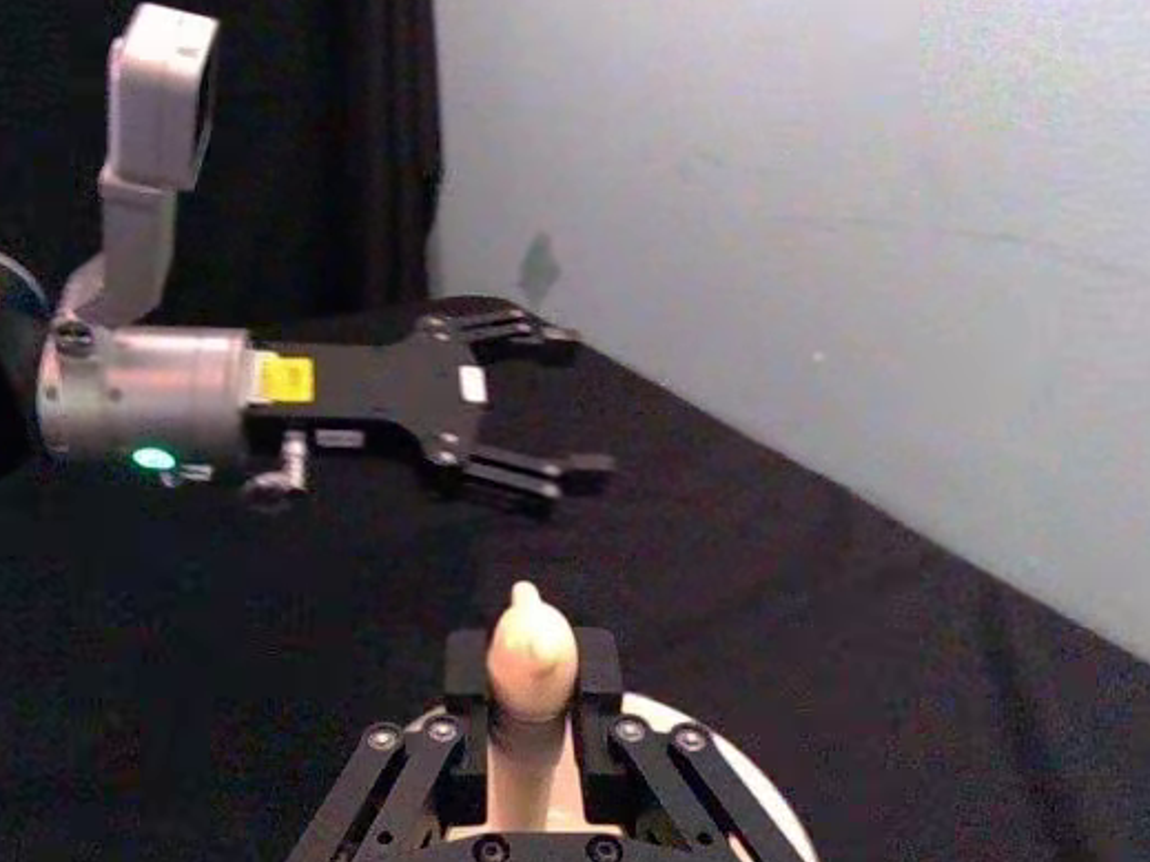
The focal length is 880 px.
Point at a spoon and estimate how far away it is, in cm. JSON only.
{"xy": [528, 665], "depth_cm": 14.2}
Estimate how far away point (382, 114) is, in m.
0.924
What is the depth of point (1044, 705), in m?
0.382
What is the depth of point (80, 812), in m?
0.326
